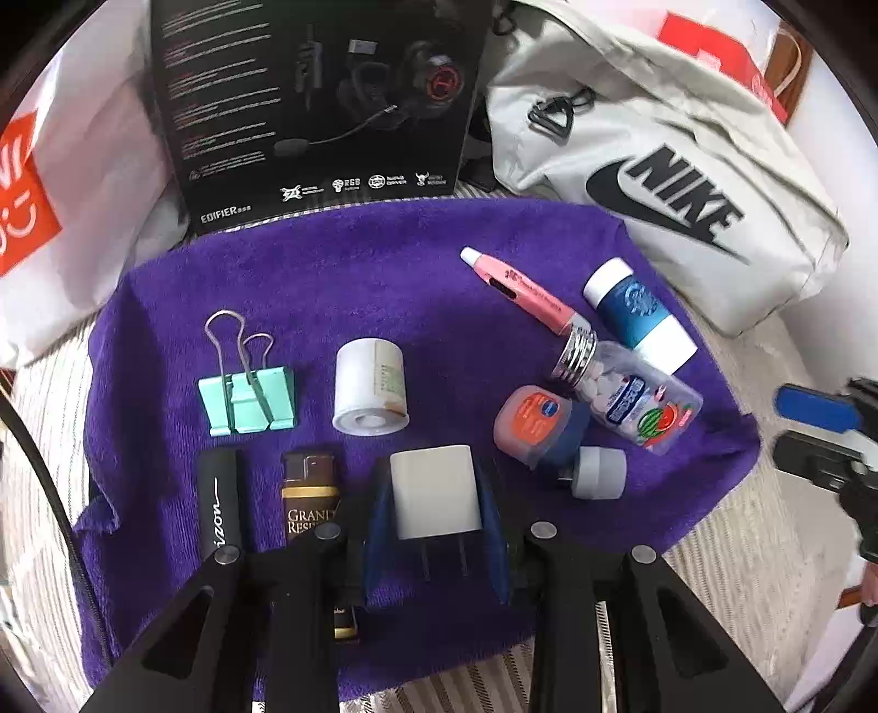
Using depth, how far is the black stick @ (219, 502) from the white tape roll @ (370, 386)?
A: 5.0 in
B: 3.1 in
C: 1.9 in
B
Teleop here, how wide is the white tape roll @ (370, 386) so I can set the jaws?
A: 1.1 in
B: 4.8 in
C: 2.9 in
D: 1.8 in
A
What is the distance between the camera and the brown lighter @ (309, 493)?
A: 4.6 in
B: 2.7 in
A
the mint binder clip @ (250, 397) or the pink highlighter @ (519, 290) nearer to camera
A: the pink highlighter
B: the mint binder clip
B
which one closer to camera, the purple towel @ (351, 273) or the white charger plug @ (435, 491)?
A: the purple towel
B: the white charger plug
B
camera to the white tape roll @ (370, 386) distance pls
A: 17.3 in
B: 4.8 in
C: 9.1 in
B
